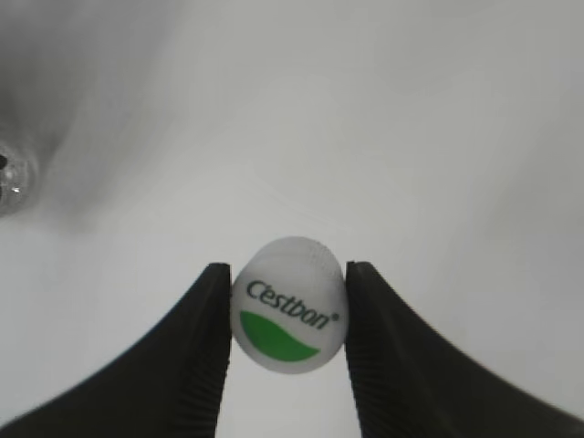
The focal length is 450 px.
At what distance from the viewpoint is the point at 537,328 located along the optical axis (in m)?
0.267

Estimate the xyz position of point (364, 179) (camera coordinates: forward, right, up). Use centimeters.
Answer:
(26.5, 4.2, 1.4)

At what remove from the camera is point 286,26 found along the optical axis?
25.8cm

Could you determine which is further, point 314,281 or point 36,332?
point 36,332

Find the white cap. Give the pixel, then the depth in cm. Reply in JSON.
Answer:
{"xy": [289, 316], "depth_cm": 10.5}

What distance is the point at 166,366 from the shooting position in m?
0.073

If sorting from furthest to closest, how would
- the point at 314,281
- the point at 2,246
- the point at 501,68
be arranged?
the point at 2,246
the point at 501,68
the point at 314,281

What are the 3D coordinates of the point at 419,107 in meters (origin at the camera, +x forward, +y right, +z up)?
(0.257, 0.072, 0.054)

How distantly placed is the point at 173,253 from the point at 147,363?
0.698 feet

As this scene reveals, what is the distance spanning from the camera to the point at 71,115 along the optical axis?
0.275m

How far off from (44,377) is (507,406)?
318mm

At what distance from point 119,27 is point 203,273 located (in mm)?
214

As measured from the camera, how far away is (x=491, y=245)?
263 mm

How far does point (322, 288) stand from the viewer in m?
0.103

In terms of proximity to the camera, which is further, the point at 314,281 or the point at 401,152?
the point at 401,152

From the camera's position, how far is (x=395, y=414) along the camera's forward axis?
0.244ft

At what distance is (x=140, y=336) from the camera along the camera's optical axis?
0.289m

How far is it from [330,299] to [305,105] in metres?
0.178
